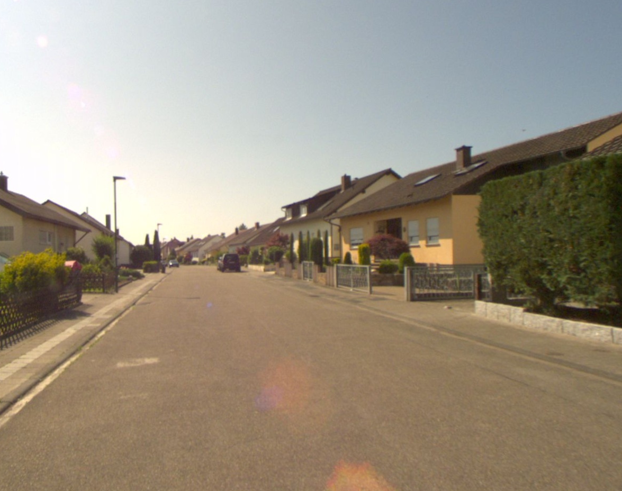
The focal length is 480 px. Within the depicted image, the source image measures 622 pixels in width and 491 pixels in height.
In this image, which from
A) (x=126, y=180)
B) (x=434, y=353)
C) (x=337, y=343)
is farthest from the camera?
(x=126, y=180)

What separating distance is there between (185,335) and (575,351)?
21.5ft

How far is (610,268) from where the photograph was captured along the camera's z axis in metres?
8.92

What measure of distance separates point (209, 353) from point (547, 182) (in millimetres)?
6882

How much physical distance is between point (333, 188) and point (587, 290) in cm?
4676

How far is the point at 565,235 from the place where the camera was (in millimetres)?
9622

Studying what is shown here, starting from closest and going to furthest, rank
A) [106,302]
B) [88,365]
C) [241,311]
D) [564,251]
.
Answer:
1. [88,365]
2. [564,251]
3. [241,311]
4. [106,302]

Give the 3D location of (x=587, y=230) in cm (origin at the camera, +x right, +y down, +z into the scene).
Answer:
(418, -20, 921)

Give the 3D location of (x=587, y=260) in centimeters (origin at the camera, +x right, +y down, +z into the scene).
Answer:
(421, 27, 928)

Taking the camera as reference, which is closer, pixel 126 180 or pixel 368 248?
pixel 126 180

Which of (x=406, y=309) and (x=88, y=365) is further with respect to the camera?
(x=406, y=309)

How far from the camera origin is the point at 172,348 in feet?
26.7

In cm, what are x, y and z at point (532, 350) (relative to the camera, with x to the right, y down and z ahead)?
(338, 173, 905)

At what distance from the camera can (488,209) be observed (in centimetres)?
1189

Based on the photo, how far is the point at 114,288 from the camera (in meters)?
21.8

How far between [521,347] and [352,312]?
17.5 ft

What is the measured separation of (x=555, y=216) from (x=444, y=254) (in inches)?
616

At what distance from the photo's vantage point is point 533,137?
28375 millimetres

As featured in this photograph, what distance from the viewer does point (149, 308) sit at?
14.8 m

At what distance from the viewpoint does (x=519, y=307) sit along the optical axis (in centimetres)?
1269

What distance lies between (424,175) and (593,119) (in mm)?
9429

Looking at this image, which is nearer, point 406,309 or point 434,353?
point 434,353

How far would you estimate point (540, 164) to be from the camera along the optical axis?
2480cm
